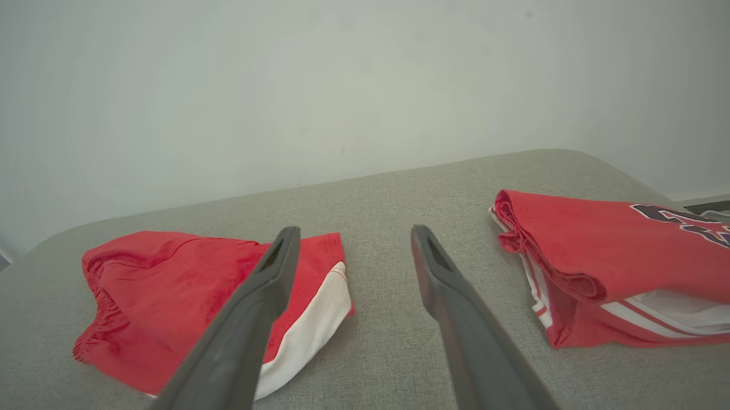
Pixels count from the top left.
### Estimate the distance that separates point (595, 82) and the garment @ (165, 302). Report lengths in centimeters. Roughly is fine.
Straight line: 76 cm.

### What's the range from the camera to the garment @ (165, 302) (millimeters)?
Depth: 227 mm.

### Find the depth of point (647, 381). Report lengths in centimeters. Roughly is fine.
It's 18 cm away.

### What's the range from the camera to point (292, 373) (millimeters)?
195 mm or so.

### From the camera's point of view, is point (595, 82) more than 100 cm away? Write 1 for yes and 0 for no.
0

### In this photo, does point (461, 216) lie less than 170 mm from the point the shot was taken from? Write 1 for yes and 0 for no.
0

